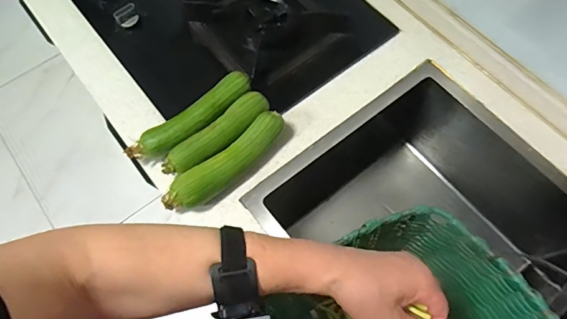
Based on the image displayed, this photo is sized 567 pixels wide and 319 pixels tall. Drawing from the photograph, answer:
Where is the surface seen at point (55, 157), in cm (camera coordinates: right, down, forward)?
(-84.3, -0.8, 156.8)

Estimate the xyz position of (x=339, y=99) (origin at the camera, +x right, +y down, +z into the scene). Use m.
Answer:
(0.098, -0.105, 0.741)

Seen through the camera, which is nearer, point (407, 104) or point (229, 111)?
point (229, 111)

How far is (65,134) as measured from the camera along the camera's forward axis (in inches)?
61.96

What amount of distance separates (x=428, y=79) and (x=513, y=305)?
0.418 metres

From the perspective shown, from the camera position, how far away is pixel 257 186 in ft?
2.231

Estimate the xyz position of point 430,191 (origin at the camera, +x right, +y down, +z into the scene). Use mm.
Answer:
(305, 66, 876)

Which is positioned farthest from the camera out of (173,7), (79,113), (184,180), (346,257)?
(79,113)

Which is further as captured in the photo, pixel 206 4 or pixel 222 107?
pixel 206 4

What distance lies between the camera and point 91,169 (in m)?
1.559

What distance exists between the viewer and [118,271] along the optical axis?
0.314 metres

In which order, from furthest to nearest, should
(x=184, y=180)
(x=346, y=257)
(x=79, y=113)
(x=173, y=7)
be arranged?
(x=79, y=113), (x=173, y=7), (x=184, y=180), (x=346, y=257)

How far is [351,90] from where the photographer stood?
2.462ft

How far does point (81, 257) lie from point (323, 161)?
1.540ft

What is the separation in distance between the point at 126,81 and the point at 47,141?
101.0cm

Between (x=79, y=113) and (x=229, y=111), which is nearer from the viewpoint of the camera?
(x=229, y=111)

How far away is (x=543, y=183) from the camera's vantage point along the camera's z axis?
0.748 m

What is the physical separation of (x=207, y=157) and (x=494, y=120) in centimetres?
48.5

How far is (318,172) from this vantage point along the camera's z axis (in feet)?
2.410

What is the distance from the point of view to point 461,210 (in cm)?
84.7

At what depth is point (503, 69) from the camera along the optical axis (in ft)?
2.426

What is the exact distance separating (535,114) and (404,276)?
500 millimetres

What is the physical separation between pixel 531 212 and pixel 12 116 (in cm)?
168.7
